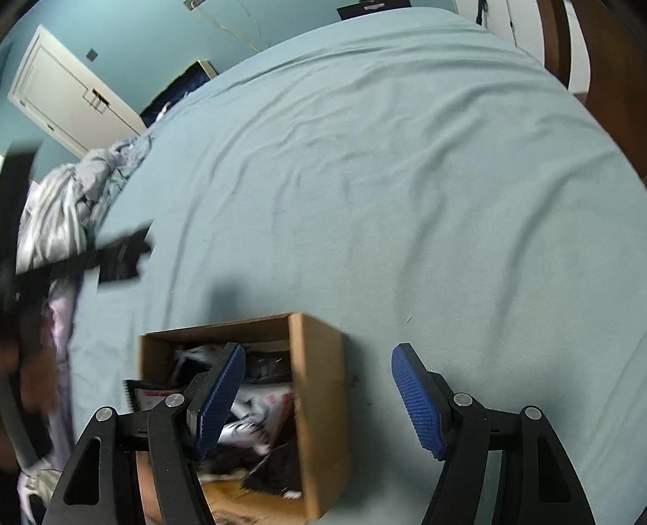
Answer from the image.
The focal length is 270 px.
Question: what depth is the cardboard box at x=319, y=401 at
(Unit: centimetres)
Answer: roughly 14.0 centimetres

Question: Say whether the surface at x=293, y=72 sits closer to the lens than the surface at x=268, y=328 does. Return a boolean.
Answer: false

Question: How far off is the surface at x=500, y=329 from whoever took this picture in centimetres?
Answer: roughly 15.8 centimetres

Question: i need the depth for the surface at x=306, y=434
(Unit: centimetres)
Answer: roughly 11.9 centimetres

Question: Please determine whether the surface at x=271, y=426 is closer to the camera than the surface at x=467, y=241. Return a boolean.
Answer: true

